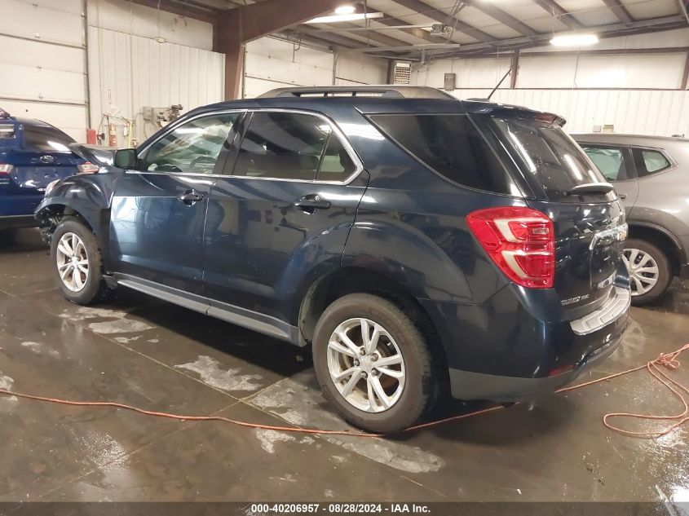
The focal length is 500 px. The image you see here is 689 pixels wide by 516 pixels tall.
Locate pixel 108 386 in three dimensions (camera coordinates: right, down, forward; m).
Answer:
(-1.38, 0.75, 2.92)

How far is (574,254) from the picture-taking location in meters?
2.23

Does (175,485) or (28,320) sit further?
(28,320)

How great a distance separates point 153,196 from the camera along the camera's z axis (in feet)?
11.3

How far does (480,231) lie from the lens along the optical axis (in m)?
2.14

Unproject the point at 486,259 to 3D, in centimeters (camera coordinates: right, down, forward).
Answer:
(60, 1, 213)

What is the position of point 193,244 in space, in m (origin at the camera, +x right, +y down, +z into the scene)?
(-0.96, -0.08, 3.19)

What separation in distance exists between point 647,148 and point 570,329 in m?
3.83

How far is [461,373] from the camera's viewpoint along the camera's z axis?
2268mm

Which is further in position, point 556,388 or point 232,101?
point 232,101

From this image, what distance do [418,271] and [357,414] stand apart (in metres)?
0.86

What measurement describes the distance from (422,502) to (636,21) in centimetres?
1334

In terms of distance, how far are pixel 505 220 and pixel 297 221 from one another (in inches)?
43.1

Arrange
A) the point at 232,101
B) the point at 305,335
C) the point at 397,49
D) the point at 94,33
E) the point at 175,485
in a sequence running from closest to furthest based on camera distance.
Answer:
the point at 175,485
the point at 305,335
the point at 232,101
the point at 94,33
the point at 397,49

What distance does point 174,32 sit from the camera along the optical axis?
36.4 ft

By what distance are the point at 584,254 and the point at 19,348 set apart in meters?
3.52

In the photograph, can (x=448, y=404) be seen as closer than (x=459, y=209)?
No

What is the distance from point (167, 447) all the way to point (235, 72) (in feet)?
36.2

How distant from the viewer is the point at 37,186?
5918 millimetres

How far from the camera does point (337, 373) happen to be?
2.64 metres

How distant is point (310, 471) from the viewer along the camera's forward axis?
226cm

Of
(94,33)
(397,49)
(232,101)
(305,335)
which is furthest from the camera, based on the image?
(397,49)

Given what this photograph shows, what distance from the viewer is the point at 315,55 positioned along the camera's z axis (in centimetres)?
1445
